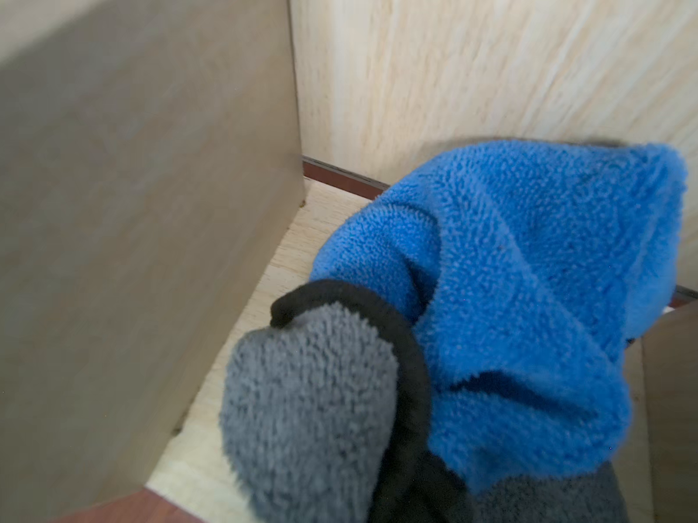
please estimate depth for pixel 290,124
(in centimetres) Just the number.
11.4
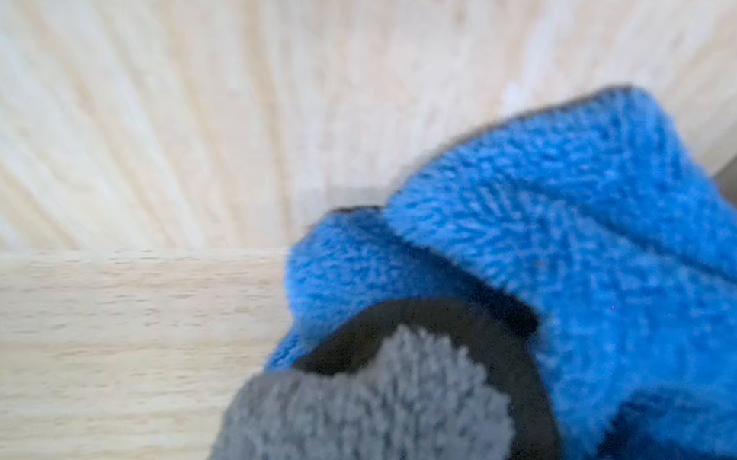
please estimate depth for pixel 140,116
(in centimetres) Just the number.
7.6
